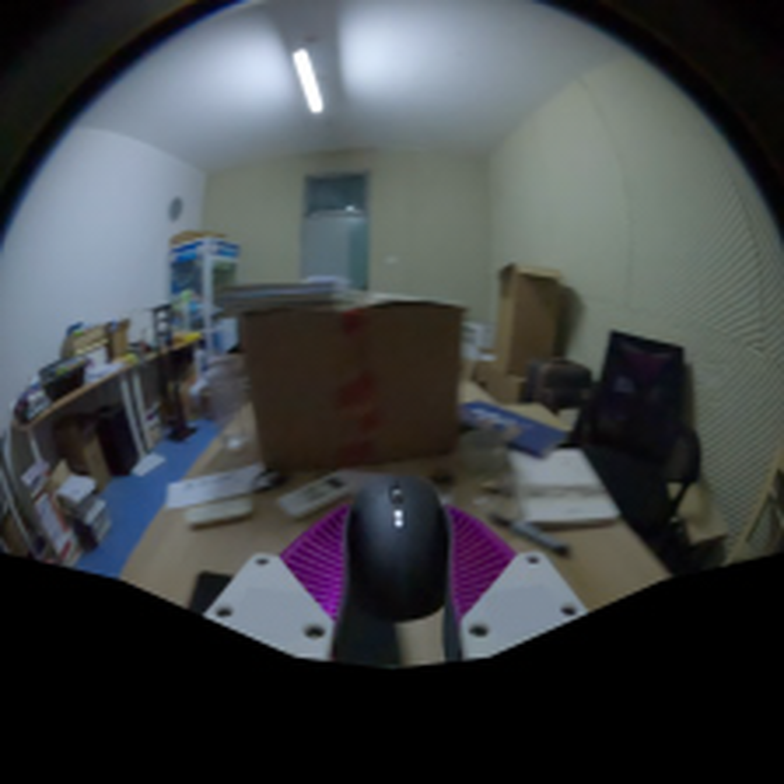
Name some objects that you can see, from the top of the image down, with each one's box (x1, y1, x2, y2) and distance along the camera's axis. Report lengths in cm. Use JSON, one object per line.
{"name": "brown cardboard box", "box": [494, 266, 560, 378], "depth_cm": 193.8}
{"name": "brown cardboard box", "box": [242, 298, 462, 472], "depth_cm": 54.1}
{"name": "black bag", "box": [525, 357, 592, 413], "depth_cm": 167.6}
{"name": "brown cardboard box", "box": [472, 360, 525, 402], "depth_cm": 250.2}
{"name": "blue book", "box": [462, 402, 567, 458], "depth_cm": 64.5}
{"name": "white paper stack", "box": [511, 448, 620, 528], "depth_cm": 45.4}
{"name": "white remote control", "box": [276, 472, 350, 518], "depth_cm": 46.3}
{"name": "white remote control", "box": [186, 497, 252, 528], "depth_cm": 41.1}
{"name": "black pen", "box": [490, 514, 570, 556], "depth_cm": 38.2}

